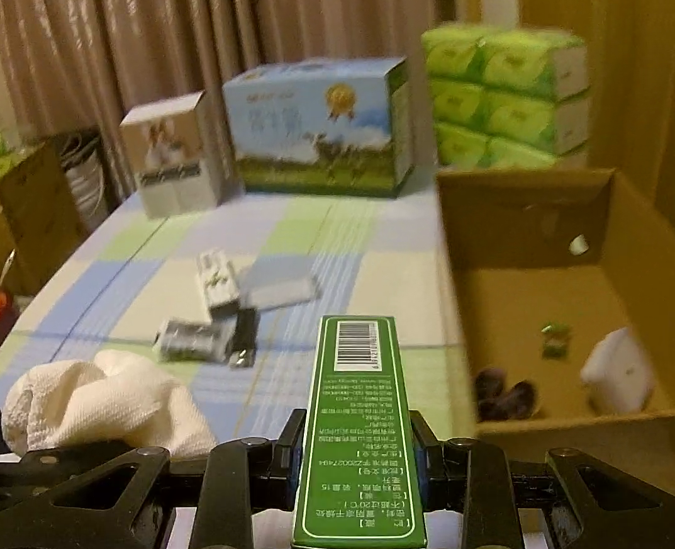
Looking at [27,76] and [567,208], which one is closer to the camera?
[567,208]

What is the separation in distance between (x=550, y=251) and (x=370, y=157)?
30.7 centimetres

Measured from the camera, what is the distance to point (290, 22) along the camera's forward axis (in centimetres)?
142.5

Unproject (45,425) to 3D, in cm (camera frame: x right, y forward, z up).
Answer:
(-12.2, 16.1, -6.0)

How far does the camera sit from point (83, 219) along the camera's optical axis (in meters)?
1.559

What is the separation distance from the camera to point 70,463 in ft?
0.507

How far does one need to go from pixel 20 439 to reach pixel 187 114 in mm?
622

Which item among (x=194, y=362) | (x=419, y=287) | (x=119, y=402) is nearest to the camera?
(x=119, y=402)

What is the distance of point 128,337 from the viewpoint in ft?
1.737

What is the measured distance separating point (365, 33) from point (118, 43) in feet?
2.924

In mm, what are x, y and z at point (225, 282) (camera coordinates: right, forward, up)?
(-133, 549, -8)

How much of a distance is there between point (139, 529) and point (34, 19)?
7.066 feet

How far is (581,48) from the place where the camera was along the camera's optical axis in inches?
21.13

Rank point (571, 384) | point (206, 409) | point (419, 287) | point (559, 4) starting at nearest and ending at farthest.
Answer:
1. point (571, 384)
2. point (206, 409)
3. point (419, 287)
4. point (559, 4)

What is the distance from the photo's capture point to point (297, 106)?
68.7 centimetres

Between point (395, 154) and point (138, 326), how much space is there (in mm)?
438

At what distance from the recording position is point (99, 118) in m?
1.602

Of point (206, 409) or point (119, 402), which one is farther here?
point (206, 409)

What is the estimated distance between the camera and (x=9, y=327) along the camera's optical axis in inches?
40.54

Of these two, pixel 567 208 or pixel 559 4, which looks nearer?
pixel 567 208

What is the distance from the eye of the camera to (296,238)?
26.16 inches

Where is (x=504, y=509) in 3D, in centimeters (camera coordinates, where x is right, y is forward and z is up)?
(2.7, 6.6, -3.8)

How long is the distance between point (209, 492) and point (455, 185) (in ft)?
1.504
